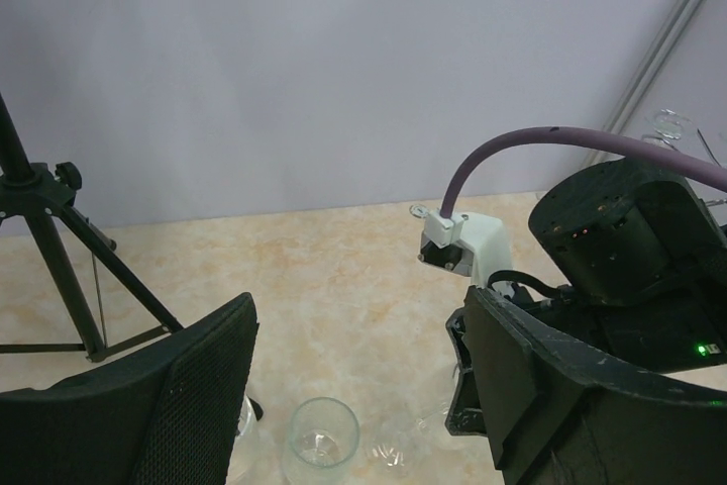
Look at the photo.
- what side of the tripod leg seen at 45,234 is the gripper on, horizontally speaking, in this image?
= right
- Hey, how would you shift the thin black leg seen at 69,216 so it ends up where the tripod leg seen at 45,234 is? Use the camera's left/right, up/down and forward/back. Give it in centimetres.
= 3.2 to the left / 1.5 down / 1.6 forward
